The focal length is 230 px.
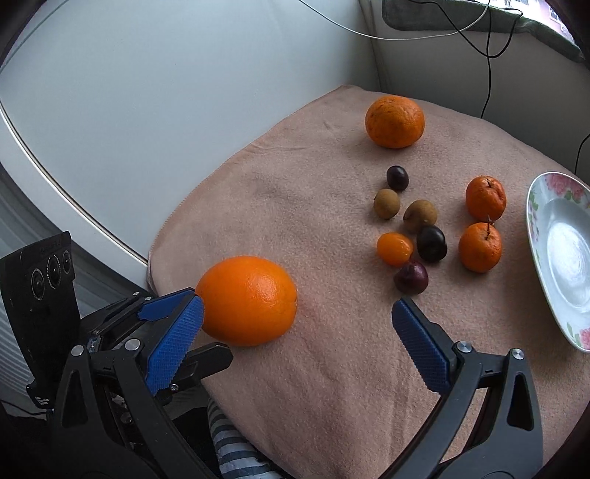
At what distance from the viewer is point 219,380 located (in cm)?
15.1

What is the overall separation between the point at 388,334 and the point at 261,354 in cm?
9.4

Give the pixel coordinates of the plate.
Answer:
(535, 236)

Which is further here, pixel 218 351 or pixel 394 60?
pixel 394 60

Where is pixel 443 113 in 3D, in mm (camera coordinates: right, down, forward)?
(215, -175, 248)

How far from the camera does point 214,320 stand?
5.09 inches

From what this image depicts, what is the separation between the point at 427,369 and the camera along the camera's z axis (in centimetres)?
6.5

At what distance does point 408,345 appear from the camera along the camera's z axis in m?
0.084

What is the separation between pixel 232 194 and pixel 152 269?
0.152 meters

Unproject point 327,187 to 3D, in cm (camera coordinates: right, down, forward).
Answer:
(3.2, -4.8, 23.3)

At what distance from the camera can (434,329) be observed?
2.90 inches

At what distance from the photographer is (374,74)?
42.3 centimetres

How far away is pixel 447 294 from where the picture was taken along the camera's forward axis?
134mm

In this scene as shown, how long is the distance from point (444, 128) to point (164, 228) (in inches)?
16.23

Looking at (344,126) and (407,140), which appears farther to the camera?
(344,126)

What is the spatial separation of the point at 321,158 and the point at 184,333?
242 mm

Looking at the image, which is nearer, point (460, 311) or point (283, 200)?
point (460, 311)

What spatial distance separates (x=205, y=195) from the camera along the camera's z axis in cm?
29.8
